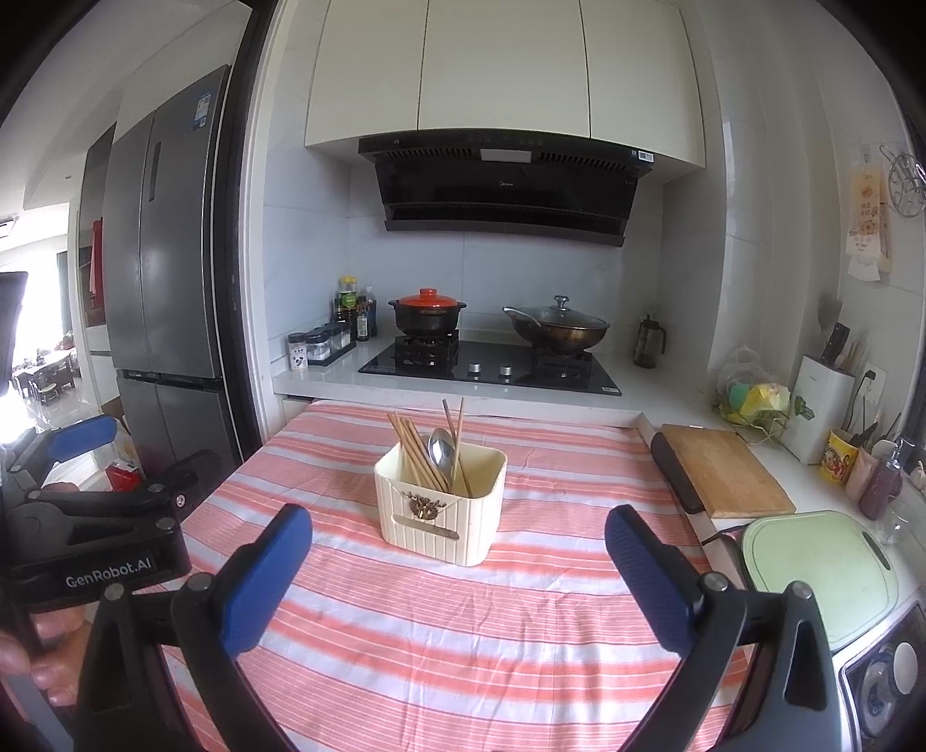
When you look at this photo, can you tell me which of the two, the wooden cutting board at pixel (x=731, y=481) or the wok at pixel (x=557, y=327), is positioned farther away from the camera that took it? wok
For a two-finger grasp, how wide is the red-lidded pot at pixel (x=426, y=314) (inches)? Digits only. 7.9
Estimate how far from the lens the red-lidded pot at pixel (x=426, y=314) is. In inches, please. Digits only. 41.9
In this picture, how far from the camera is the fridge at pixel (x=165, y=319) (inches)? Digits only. 34.6
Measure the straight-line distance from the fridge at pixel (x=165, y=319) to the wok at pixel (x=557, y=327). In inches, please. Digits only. 50.0
